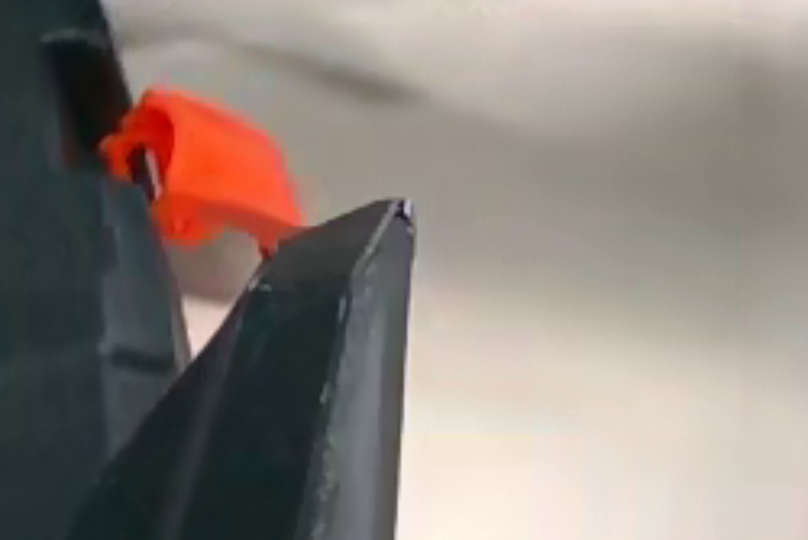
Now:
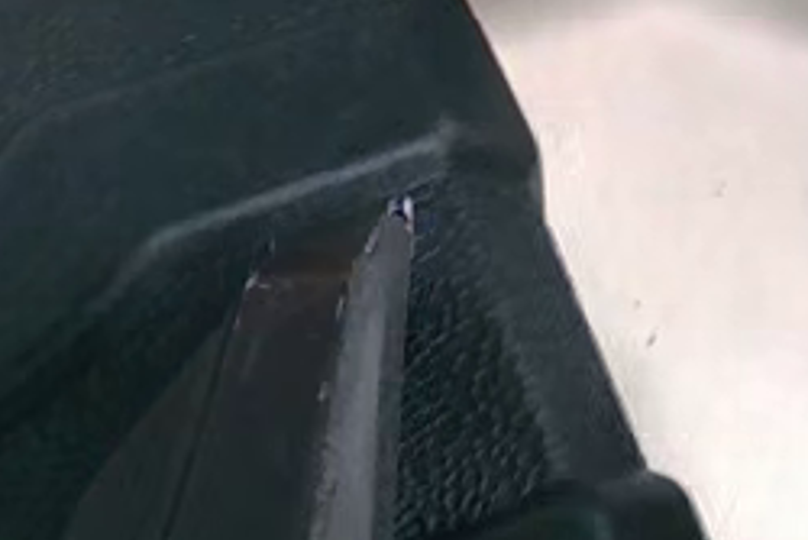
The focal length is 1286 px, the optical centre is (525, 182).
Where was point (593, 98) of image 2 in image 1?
hidden
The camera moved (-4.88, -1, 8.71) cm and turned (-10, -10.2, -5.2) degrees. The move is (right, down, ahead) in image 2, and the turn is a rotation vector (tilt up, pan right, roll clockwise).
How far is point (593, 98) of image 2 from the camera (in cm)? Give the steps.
Same point in image 1: hidden, so can't triangulate
Estimated depth: about 16.9 cm
